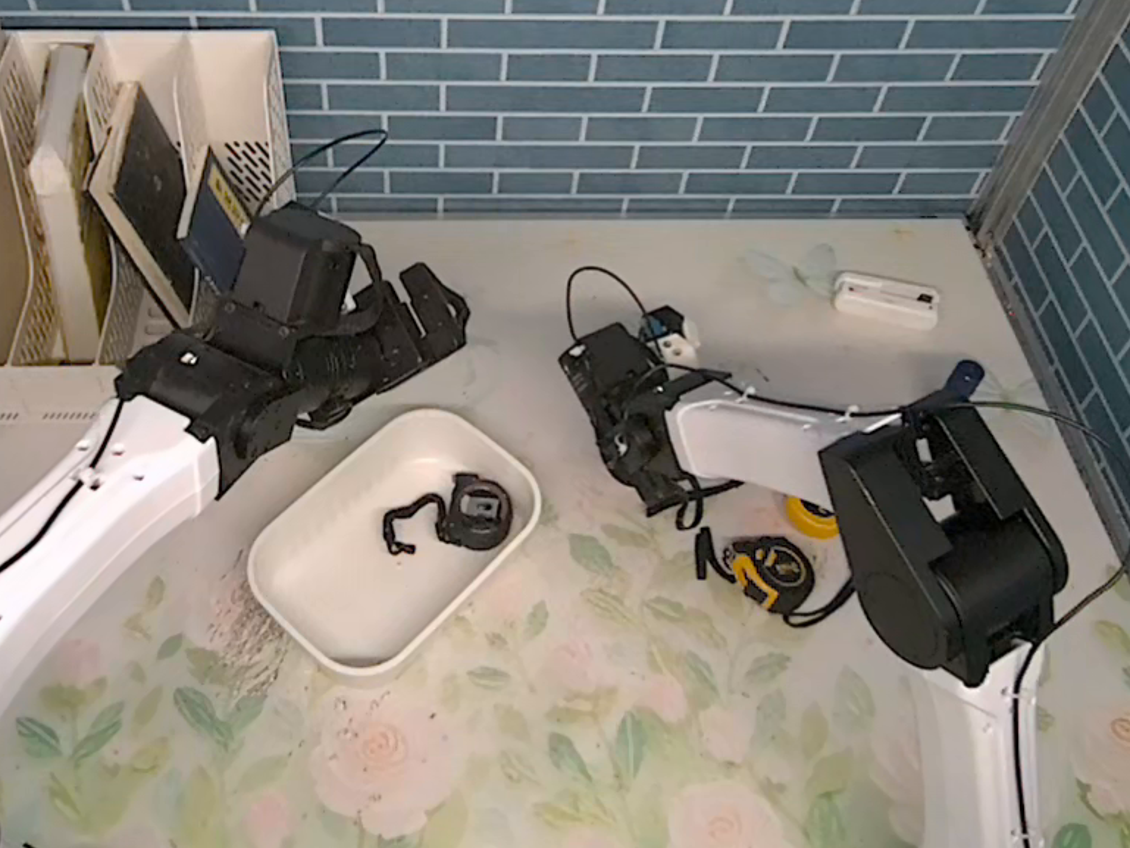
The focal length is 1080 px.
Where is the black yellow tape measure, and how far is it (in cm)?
(772, 569), 92.4 cm
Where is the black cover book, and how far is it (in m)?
(140, 196), 1.009 m
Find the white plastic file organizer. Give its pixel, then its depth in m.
(135, 163), 1.011 m
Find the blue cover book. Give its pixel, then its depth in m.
(219, 222), 1.061 m
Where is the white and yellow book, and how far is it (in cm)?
(66, 178), 89.9 cm
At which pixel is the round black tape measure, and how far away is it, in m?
(478, 512), 0.957 m
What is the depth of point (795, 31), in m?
1.08
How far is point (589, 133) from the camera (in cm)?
118.5
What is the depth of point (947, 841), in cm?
64.5
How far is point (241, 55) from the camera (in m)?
1.03
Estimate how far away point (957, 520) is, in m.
0.59
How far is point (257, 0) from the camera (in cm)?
105.6
